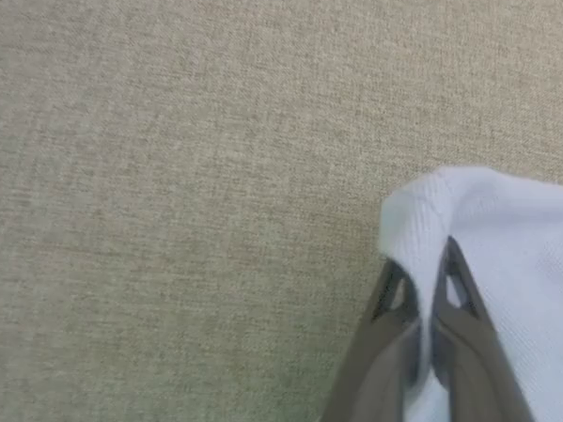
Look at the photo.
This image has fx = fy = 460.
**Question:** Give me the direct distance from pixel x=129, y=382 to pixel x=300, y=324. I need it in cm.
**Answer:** Around 4.6 centimeters.

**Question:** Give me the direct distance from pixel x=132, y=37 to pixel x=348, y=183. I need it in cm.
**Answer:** Around 8.4 centimeters.

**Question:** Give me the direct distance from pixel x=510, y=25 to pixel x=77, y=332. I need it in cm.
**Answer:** Around 18.8 centimeters.

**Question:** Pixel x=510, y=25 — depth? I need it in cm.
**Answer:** Around 17.8 centimeters.

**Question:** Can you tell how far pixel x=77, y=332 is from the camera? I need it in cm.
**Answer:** Around 13.8 centimeters.

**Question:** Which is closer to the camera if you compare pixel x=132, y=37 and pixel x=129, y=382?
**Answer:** Pixel x=129, y=382.

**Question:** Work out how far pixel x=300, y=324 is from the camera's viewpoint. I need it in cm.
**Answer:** Around 13.8 centimeters.

